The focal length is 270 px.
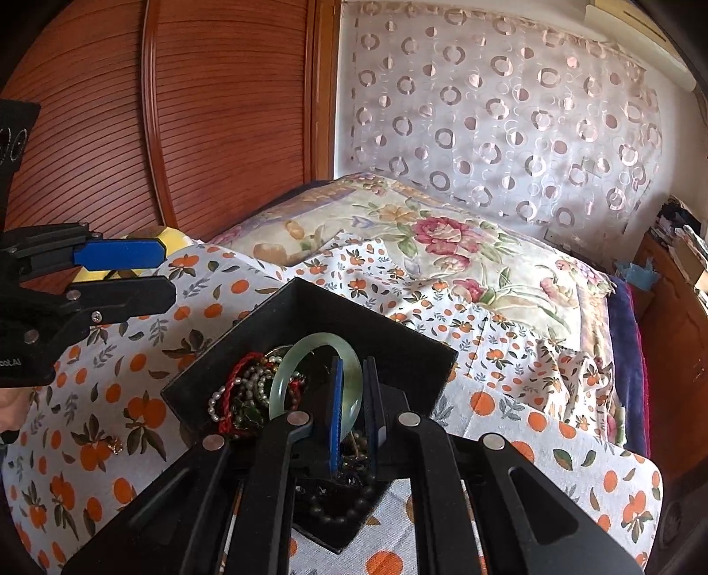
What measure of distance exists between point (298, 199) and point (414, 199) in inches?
20.56

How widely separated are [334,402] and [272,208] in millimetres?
924

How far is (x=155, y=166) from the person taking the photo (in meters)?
0.57

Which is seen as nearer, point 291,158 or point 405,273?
point 405,273

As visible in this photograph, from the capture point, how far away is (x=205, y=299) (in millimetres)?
259

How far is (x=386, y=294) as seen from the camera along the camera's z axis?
0.64 meters

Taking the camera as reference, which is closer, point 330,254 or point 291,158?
point 330,254

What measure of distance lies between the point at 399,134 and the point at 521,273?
1445mm

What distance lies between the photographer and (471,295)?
69.2 centimetres

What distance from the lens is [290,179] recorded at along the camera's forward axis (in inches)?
43.68

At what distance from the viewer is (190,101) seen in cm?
55.5

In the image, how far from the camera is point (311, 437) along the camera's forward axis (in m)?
0.07

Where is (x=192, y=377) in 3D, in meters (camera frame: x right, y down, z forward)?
(-0.095, 0.047, 0.138)

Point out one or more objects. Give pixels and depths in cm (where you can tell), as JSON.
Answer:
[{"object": "black box", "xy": [310, 305], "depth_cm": 19.6}, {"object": "pale green bangle", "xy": [310, 354]}, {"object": "orange-print cloth", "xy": [110, 398]}]

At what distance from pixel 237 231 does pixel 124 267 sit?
0.72 m

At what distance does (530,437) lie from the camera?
154mm

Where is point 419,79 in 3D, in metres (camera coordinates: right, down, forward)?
(0.451, -1.485, 1.366)
